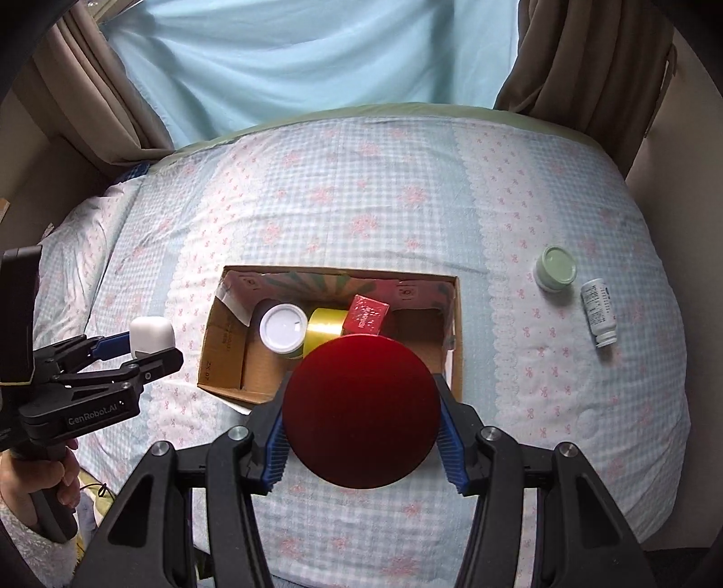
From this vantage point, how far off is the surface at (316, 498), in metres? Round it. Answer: approx. 0.32 m
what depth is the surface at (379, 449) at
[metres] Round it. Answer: approx. 0.08 m
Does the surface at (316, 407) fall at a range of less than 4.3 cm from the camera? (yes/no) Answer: no
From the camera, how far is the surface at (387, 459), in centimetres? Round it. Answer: approx. 8 cm
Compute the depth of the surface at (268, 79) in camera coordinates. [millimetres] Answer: approx. 649 mm
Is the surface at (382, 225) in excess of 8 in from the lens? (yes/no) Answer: yes
